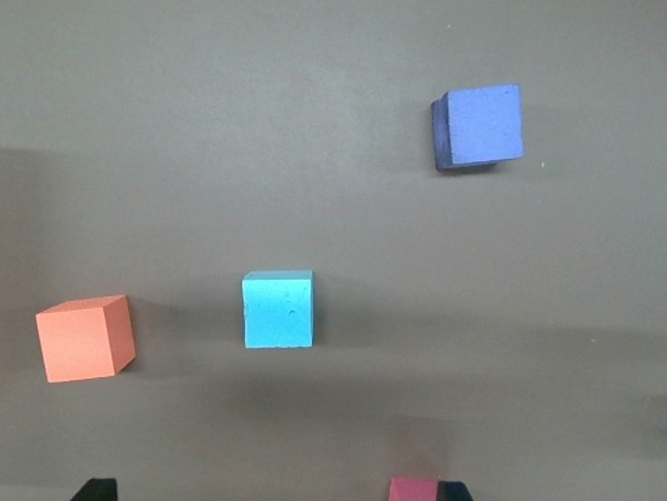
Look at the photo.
- How far away from the viewer does the blue block at (x=279, y=308) sit in millimeters? Roughly is fine. Digits only.
= 455
- Estimate depth: pixel (x=456, y=298). (Unit: millimeters) Roughly is fine. Digits only.
= 522
- Tell me the distance from the viewpoint to the purple cube at (x=478, y=127). (Unit: millimeters) Roughly is fine. Digits only.
= 451
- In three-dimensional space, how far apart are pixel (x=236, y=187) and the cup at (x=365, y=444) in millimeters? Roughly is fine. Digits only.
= no cup in this image
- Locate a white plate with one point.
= not found
